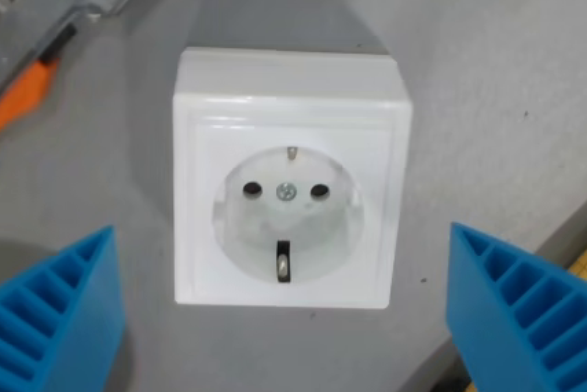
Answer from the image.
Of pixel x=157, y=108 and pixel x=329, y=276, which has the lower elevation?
pixel x=157, y=108
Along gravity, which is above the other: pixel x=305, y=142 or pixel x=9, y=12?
pixel x=305, y=142
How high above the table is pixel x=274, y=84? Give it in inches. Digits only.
1.3
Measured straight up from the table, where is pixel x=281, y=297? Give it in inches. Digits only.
1.9
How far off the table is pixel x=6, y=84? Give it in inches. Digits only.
0.7
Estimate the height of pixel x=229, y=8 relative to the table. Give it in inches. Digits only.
0.0
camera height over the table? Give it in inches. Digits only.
9.7
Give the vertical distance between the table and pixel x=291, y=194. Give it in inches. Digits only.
1.3
